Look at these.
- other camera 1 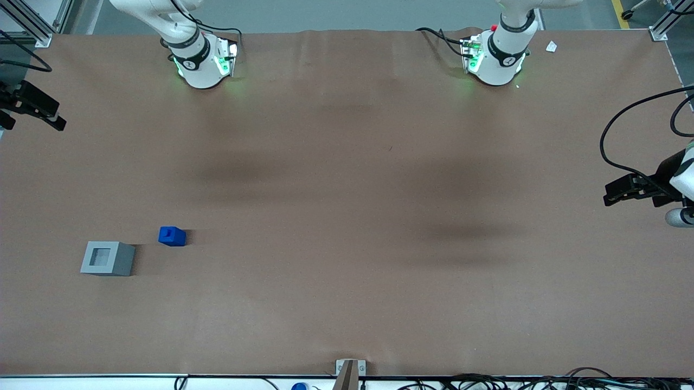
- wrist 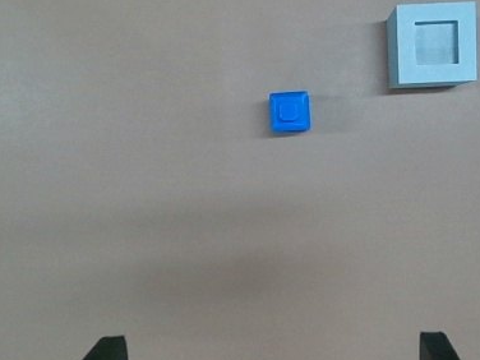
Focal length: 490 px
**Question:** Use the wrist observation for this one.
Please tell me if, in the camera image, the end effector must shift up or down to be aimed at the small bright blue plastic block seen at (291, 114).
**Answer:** up

